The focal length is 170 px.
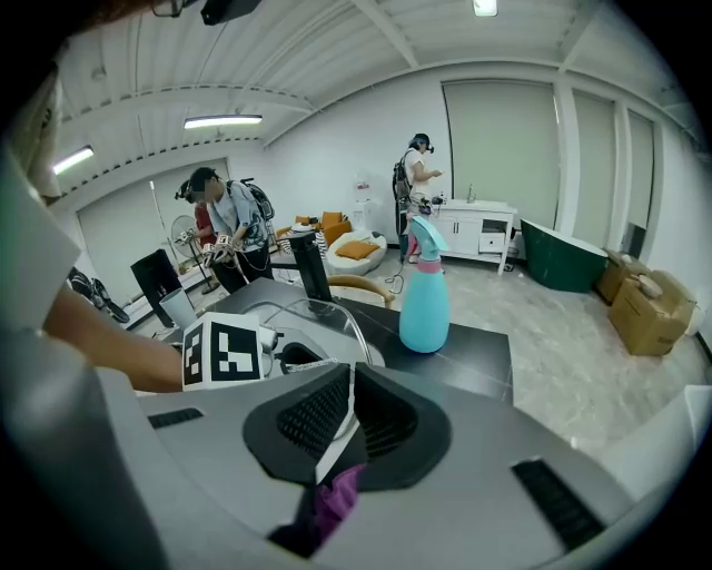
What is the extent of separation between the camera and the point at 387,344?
0.280 m

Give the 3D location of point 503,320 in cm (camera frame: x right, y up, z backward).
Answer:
(124.7, -30.2, -110.5)

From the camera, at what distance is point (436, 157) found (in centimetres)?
184.0

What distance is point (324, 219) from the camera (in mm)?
3223

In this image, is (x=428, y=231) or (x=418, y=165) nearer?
(x=428, y=231)

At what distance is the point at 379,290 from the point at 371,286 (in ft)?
0.140

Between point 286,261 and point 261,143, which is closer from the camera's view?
point 286,261

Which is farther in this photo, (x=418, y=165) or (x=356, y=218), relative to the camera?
(x=356, y=218)

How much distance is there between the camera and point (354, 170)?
2.552m

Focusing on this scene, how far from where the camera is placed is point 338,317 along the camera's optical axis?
0.364 meters

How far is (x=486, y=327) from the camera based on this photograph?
109.5cm

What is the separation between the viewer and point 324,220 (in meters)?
3.221

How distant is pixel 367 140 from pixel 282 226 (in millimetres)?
3049

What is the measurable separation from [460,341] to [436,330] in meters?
0.078

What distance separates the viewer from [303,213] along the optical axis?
362.6cm

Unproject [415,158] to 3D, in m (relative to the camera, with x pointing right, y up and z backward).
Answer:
(0.670, 1.319, -1.488)

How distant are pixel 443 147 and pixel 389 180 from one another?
908 millimetres
